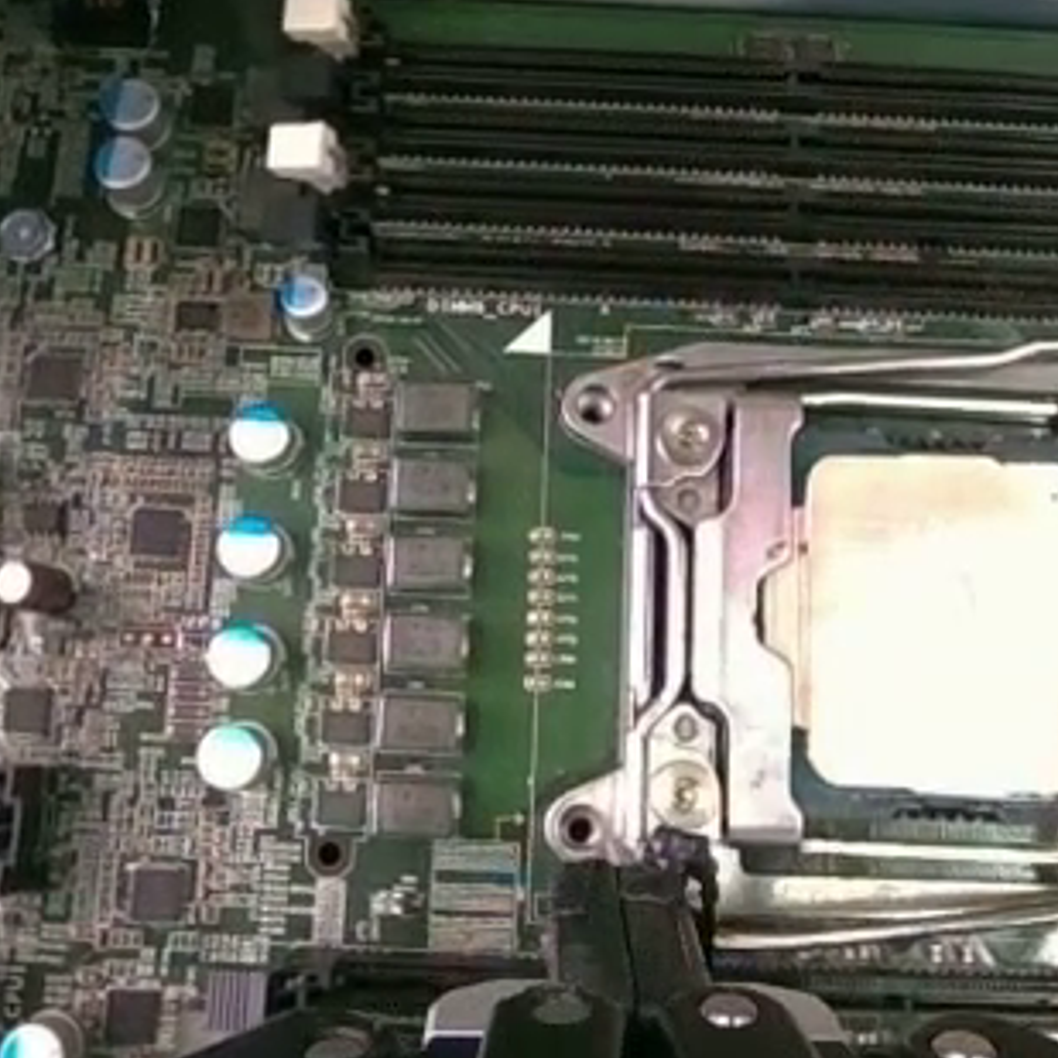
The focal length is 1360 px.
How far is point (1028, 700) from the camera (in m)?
0.175
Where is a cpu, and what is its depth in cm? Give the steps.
Location: (956, 621)
Opposite edges: (933, 791), (965, 457)
Apparent size = √((965 − 933)² + (791 − 457)²) = 336 px
True size ≈ 4.4 cm
Depth = focal length × true size / apparent size = 1360 × 4.4 / 336 = 17.8 cm
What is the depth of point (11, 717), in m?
0.178
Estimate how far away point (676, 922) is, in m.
0.135
